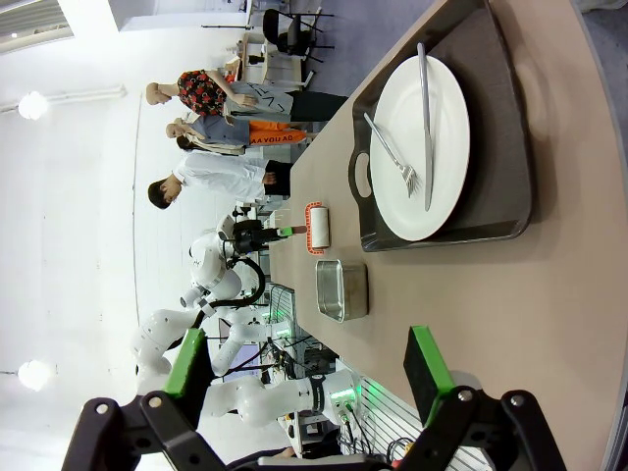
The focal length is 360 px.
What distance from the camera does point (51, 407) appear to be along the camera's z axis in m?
3.45

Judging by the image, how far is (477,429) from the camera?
3.48 inches

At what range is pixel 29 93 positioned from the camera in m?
3.38

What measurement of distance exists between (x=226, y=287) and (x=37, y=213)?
415.3 cm

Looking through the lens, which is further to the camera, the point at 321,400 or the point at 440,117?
the point at 321,400

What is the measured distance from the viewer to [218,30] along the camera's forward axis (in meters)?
4.14

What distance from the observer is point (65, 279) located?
3659 mm

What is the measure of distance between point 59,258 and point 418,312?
4581 mm

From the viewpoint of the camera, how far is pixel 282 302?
2.62 metres

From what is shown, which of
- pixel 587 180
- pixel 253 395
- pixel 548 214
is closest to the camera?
pixel 587 180

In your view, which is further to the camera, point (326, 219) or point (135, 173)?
point (135, 173)

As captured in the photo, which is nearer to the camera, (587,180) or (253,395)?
(587,180)

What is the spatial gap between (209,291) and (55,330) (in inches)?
157.65

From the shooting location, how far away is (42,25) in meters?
3.07

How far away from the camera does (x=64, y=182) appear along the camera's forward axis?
3685 mm

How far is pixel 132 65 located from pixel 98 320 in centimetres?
331.8

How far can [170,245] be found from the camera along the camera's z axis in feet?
13.49

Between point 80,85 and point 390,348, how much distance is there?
4.98 metres

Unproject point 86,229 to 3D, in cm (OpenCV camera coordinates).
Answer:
(-281.6, -15.8, 377.5)

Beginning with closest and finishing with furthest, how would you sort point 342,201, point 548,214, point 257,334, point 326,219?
1. point 548,214
2. point 342,201
3. point 326,219
4. point 257,334

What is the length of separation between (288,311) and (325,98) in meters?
1.67

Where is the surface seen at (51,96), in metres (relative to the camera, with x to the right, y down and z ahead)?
(-3.511, -1.936, 3.530)

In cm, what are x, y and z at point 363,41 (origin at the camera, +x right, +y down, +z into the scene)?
(40.8, -168.4, 265.7)
